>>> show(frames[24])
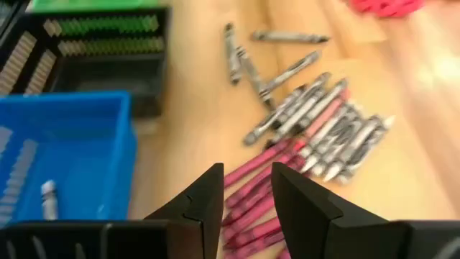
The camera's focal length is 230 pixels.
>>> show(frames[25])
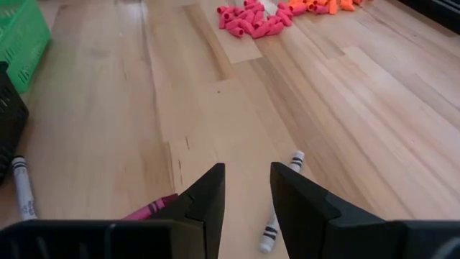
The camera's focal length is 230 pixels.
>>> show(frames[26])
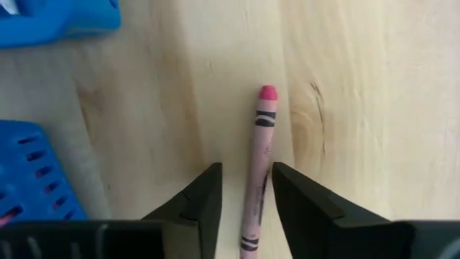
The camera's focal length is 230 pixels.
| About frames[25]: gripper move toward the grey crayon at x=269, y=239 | Right: 1.7 centimeters, down: 6.7 centimeters, forward: 2.5 centimeters |
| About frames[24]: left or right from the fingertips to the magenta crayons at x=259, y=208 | Right |
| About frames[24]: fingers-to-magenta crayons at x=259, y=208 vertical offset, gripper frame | Down: 6.7 centimeters |
